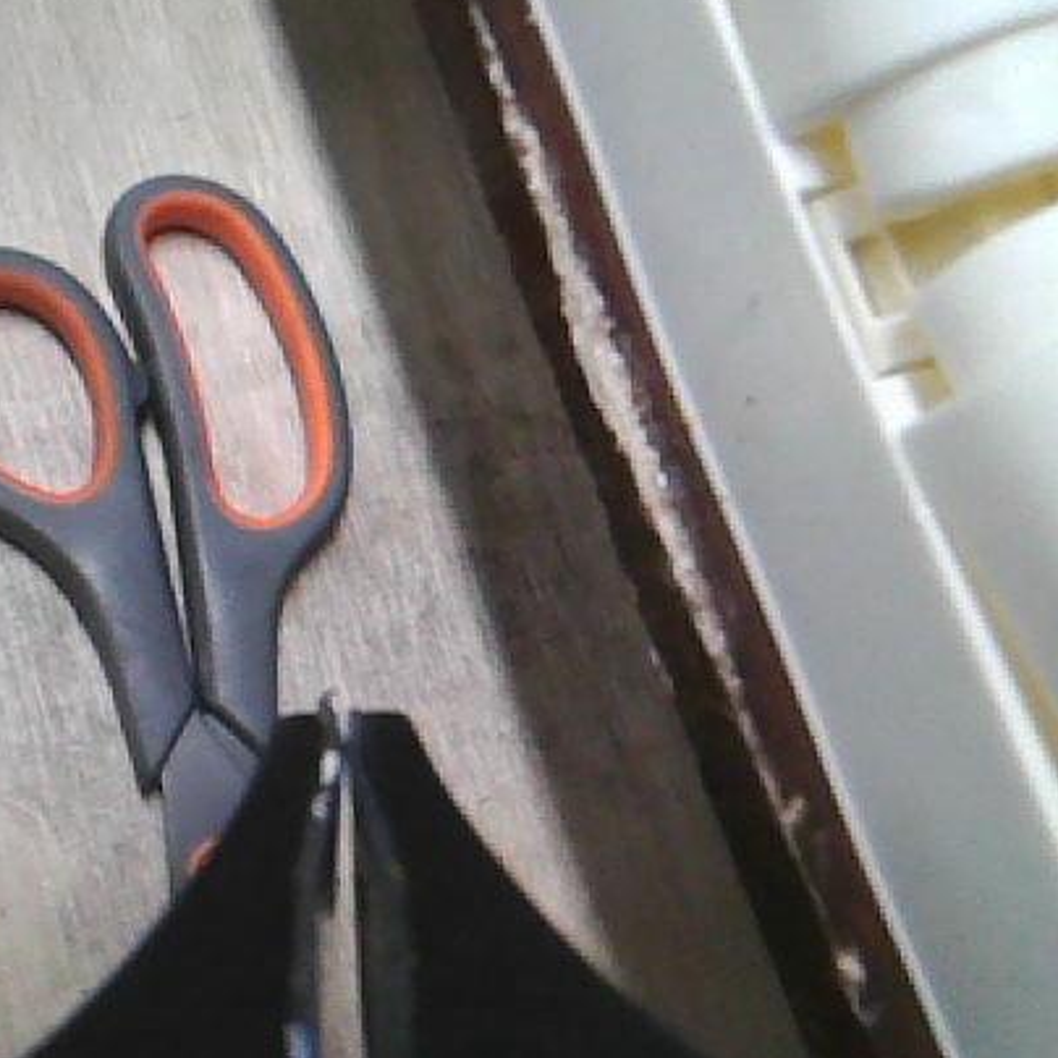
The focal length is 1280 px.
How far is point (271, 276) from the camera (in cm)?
23.3
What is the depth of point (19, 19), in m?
0.24
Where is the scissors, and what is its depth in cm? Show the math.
Location: (195, 687)
Endpoints: (50, 576), (342, 391)
Size in pixels = √((342 − 50)² + (576 − 391)²) = 346 px
Actual size ≈ 6.0 cm
Distance = focal length × actual size / size in pixels = 1280 × 6.0 / 346 = 22.2 cm
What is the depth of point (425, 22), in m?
0.18
